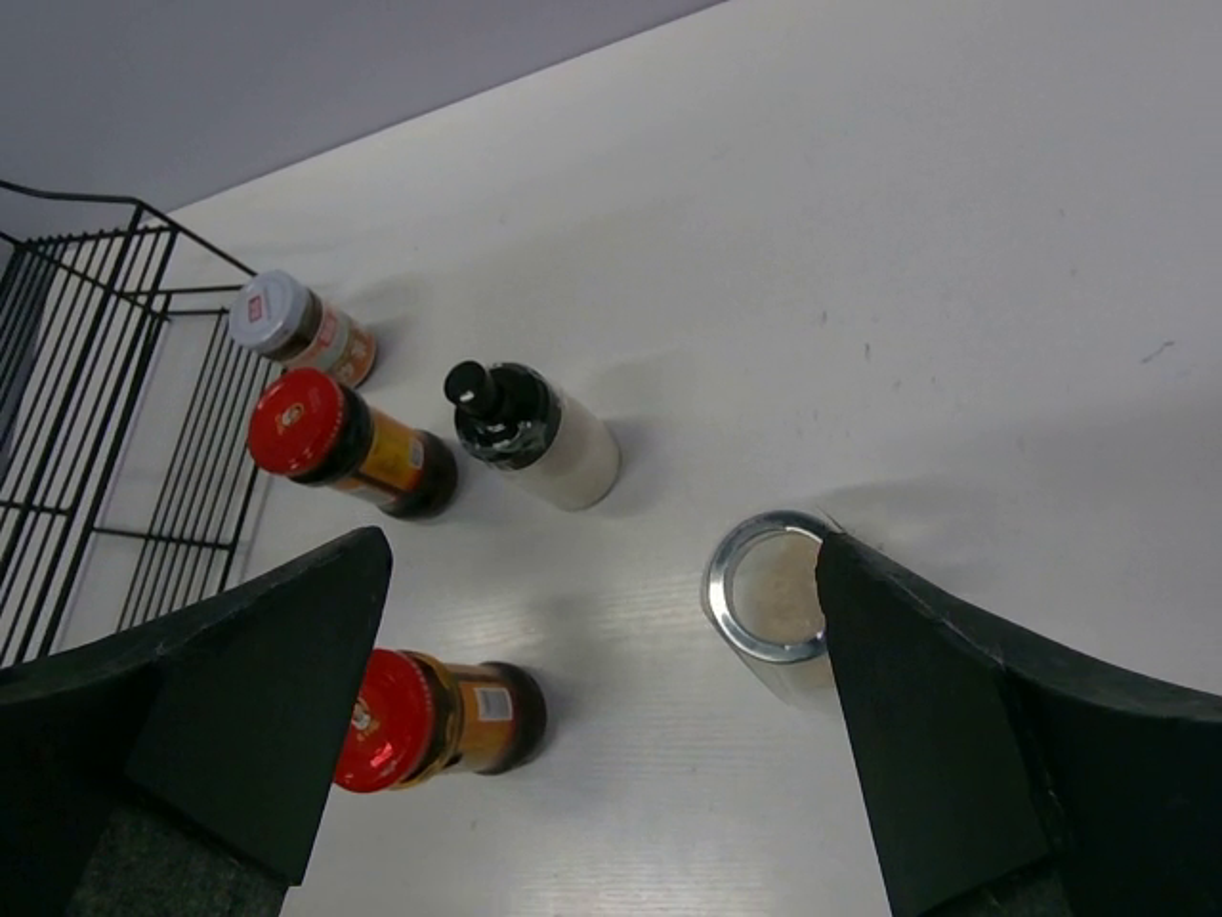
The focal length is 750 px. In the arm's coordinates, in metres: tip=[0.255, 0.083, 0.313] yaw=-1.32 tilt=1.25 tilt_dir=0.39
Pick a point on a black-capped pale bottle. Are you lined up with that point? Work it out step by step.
Black-capped pale bottle: pixel (526, 430)
Where the gripper would land if lowered straight down: (798, 645)
Error right in the image ≈ -0.136 m
Error up in the image ≈ 0.115 m
Image right, in the arm's axes = (cos(yaw), sin(yaw)) = (cos(-1.32), sin(-1.32)) = (0.248, -0.969)
Image up, in the arm's axes = (-sin(yaw), cos(yaw)) = (0.969, 0.248)
Move = error right * image right + error up * image up = -0.136 * (0.248, -0.969) + 0.115 * (0.969, 0.248) = (0.078, 0.160) m
Goal = tip + move = (0.255, 0.083) + (0.078, 0.160) = (0.333, 0.243) m
Length of the move = sqrt(0.078^2 + 0.160^2) = 0.178 m
Lined up (within 0.02 m)? 0.178 >= 0.02, so no
